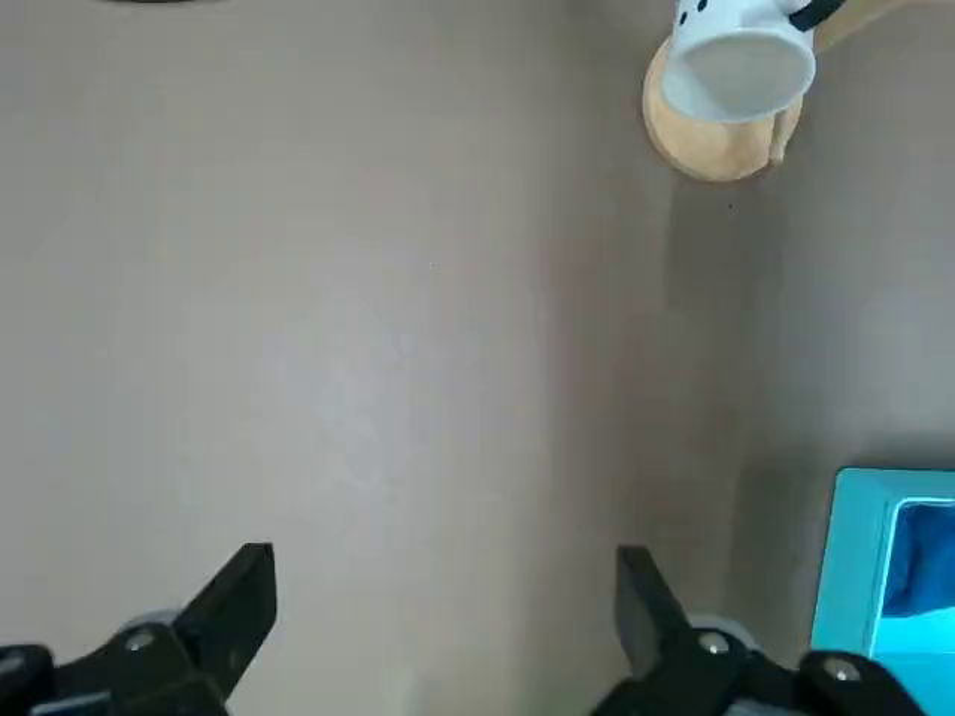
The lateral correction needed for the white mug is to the right.
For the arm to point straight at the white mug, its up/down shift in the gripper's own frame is 215 millimetres up.
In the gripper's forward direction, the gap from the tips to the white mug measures 242 millimetres.
